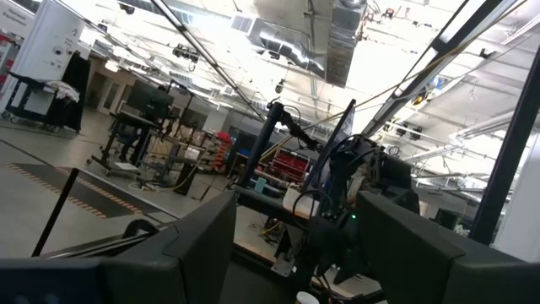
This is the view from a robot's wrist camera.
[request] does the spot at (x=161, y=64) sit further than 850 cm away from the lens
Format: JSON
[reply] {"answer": false}
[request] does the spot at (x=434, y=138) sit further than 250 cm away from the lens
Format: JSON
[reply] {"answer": true}
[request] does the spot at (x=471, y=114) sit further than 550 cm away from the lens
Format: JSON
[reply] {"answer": false}
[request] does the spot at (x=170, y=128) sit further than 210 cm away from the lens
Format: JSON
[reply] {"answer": true}
